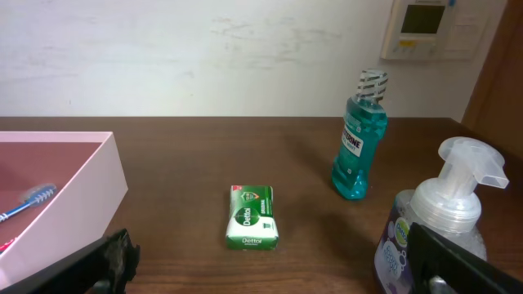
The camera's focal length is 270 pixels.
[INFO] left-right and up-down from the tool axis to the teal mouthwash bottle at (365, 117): 130 mm right, 32 mm down
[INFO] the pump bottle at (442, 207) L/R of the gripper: right
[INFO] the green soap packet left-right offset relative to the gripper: 9 mm left
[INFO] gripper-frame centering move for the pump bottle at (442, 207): 134 mm right, 49 mm down
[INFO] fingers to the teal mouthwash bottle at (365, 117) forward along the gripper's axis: 243 mm
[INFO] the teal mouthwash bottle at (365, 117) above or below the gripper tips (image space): above
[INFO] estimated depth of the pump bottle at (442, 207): 192 mm
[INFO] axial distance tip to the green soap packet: 148 mm
